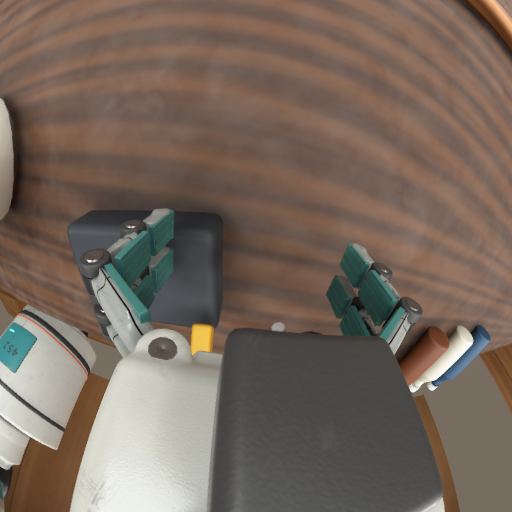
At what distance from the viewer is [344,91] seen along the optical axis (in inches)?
4.95

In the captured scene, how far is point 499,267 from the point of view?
20.9 centimetres

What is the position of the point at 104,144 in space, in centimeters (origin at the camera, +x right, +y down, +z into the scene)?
(-13.3, -9.8, 14.3)

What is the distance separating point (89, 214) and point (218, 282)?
0.136 metres

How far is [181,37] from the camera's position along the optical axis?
10.2cm

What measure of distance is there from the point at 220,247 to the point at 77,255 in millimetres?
131

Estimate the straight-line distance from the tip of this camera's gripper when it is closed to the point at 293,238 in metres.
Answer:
0.054

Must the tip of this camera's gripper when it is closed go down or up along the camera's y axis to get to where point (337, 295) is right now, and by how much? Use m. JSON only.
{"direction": "down", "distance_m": 0.028}

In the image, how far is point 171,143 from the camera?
0.149 meters

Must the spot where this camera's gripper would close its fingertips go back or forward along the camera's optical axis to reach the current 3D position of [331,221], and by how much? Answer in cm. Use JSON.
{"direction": "forward", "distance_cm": 3.2}

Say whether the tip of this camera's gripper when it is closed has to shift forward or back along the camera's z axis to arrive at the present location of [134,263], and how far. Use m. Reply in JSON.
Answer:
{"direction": "back", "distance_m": 0.060}

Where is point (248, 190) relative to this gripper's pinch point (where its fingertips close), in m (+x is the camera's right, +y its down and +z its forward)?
(-0.007, -0.052, 0.020)

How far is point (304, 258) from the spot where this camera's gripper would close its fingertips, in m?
0.068

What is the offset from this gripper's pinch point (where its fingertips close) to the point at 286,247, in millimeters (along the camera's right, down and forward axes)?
(26, -8, 46)

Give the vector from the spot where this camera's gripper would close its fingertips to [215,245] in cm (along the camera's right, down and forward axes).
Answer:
(-2.9, -0.7, -0.1)

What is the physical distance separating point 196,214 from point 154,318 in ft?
0.338

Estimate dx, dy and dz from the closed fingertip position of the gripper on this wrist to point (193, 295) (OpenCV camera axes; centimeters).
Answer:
(-5.0, 3.1, 1.7)

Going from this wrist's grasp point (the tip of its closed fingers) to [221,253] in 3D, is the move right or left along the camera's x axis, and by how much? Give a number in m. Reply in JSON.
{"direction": "left", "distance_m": 0.030}

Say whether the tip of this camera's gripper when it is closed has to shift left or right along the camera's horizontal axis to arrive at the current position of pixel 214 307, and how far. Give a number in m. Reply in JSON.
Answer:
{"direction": "left", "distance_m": 0.035}

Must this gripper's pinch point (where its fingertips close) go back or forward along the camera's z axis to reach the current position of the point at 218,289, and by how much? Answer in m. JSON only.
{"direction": "forward", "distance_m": 0.026}
